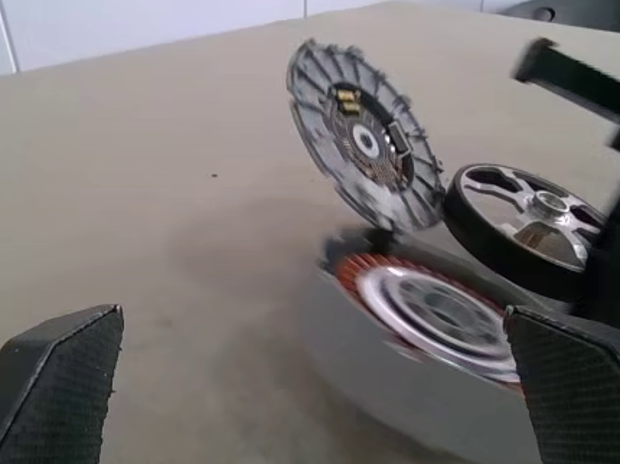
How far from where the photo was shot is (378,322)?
0.16 meters

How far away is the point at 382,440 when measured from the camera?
0.16 meters

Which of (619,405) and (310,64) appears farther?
(310,64)

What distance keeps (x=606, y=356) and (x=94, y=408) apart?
74 millimetres

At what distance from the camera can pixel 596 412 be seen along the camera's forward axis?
7.7cm

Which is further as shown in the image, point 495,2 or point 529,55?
point 495,2

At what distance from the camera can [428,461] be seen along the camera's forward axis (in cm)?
15.0

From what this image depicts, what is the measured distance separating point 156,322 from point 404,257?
3.68 inches

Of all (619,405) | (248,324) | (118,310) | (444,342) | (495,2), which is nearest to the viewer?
(619,405)

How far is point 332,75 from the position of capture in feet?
0.74

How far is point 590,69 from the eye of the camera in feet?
0.60

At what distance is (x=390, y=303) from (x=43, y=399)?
0.12 meters

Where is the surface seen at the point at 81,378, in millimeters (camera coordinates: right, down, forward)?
(-33, 21, 78)

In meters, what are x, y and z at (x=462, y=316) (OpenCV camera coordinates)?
(0.047, 0.027, 0.180)

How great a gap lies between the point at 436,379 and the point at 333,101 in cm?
12.0

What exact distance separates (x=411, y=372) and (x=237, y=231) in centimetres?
12.9

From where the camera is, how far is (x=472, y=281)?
0.20 metres

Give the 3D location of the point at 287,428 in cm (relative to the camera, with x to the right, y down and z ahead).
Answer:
(-0.6, 5.7, 15.9)

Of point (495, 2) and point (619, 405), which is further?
point (495, 2)

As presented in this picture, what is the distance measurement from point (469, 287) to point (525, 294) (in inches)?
0.72

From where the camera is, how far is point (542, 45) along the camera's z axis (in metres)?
0.19

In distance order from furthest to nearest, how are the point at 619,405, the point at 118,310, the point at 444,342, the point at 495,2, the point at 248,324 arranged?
the point at 495,2 → the point at 248,324 → the point at 444,342 → the point at 118,310 → the point at 619,405

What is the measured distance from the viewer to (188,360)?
0.18m
